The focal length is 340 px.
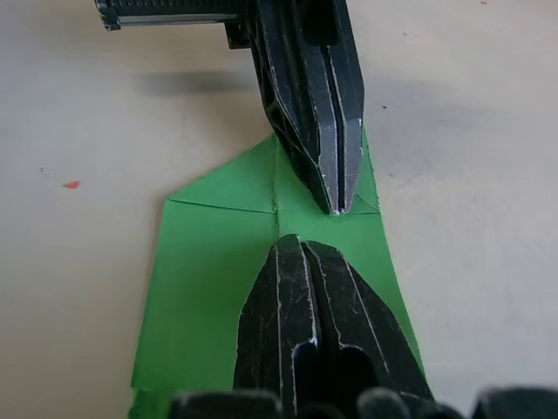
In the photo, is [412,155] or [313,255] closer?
[313,255]

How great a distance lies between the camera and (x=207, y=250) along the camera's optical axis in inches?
4.11

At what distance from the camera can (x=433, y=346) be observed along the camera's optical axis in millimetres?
101

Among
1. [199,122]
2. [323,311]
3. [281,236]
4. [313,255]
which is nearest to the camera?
[323,311]

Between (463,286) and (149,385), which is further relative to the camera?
(463,286)

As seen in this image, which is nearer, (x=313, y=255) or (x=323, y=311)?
(x=323, y=311)

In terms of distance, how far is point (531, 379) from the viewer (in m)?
0.101

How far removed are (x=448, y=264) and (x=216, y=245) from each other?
0.079 meters

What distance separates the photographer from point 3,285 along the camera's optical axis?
0.091m

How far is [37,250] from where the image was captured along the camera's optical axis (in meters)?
0.097

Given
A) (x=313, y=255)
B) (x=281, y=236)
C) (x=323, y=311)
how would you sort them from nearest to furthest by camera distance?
(x=323, y=311) < (x=313, y=255) < (x=281, y=236)

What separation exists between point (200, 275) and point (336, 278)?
45 mm

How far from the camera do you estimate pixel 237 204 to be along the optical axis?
0.115 metres

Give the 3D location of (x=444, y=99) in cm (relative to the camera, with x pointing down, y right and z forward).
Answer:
(-5.3, 8.2, 16.8)

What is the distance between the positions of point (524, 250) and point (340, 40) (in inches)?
4.04

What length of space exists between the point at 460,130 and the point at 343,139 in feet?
0.274

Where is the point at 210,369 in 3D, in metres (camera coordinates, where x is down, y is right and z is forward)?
(0.042, -0.018, 0.087)

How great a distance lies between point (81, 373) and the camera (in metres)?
0.083

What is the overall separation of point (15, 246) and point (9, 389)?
3.8 cm

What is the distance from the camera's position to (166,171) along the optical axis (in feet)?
0.389

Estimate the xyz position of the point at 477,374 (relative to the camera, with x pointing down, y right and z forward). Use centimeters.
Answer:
(4.9, 5.8, 9.9)

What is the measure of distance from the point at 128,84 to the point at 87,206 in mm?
58

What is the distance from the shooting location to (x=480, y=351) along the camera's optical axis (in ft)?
0.337
